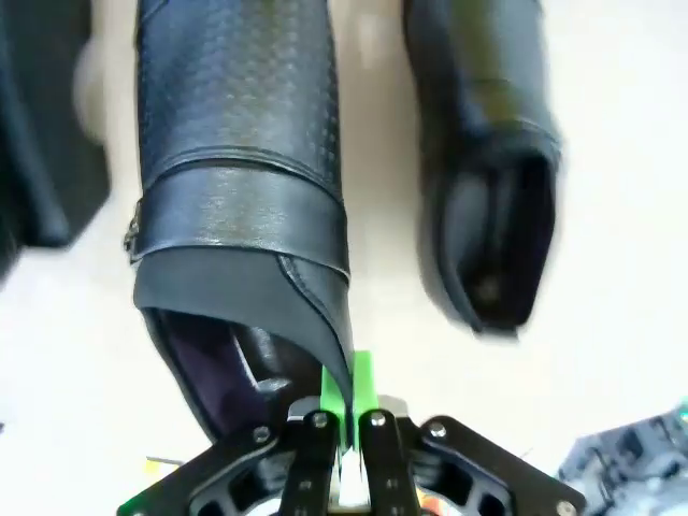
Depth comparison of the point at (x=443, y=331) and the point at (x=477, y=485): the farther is the point at (x=443, y=331).
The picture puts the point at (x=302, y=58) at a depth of 0.111 metres.
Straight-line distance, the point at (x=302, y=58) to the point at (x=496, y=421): 0.397 metres.
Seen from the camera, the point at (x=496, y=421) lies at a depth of 0.377 metres.
